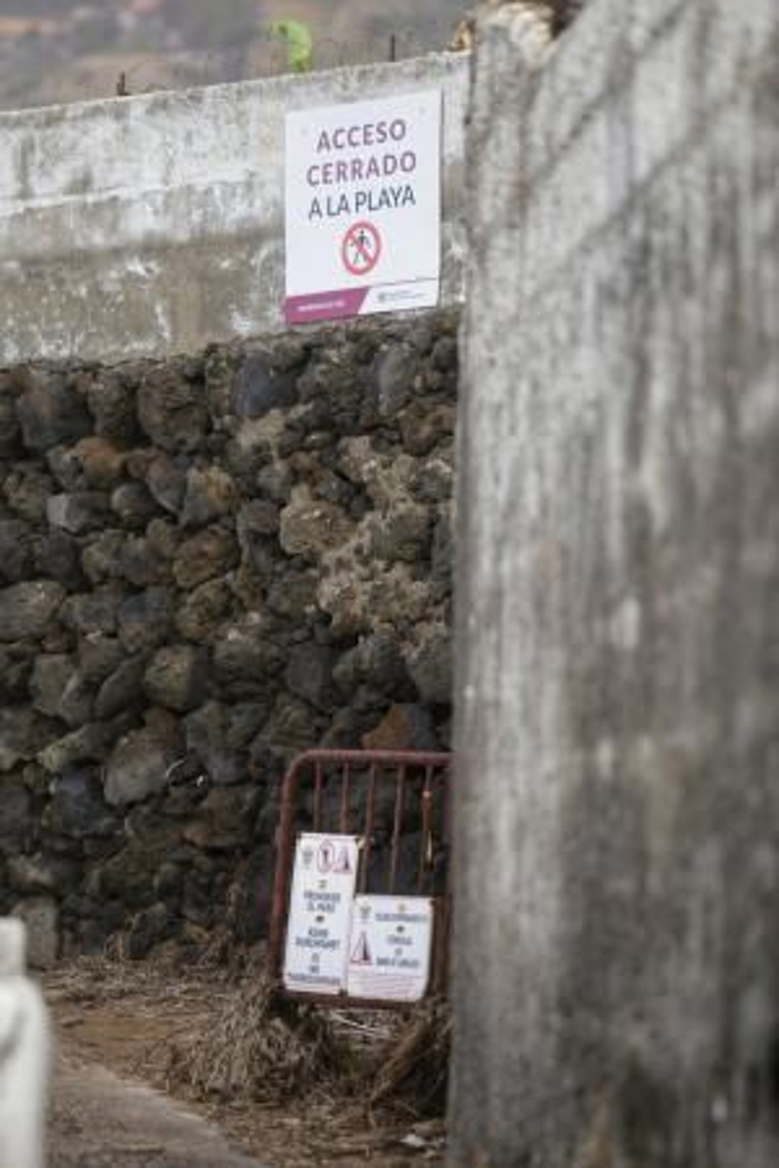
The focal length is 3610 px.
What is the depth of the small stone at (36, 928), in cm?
1766.2
